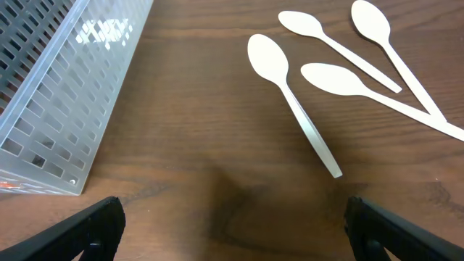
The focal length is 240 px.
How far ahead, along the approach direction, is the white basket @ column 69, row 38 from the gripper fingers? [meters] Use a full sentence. The gripper's remaining advance to be level with the white basket @ column 69, row 38 is 0.116 m.
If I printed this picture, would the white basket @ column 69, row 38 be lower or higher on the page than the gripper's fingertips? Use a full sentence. In the picture, the white basket @ column 69, row 38 appears higher than the gripper's fingertips.
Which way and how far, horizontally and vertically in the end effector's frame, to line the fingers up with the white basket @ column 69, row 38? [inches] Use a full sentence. To center the white basket @ column 69, row 38 on the tool axis, the gripper moves 4.8 in left and 2.4 in up.
